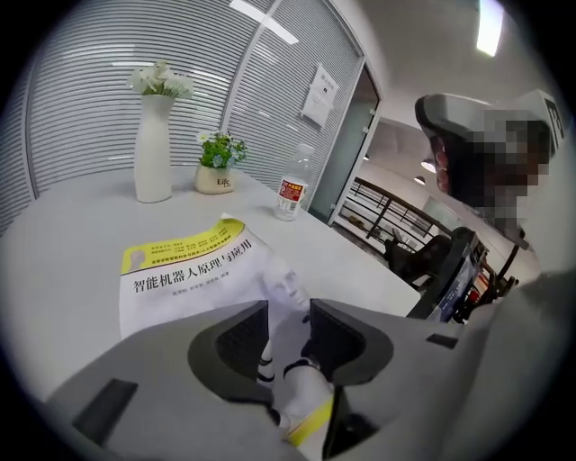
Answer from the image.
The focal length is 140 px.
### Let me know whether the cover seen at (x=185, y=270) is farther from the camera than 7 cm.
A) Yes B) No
A)

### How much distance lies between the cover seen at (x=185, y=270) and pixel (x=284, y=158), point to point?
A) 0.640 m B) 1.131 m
B)

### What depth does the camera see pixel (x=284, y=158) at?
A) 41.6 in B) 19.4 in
A)

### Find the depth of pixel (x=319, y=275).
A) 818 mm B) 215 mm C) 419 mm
B)

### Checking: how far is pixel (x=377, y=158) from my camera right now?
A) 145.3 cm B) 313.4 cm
B)

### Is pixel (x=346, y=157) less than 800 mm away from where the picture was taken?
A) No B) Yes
A)

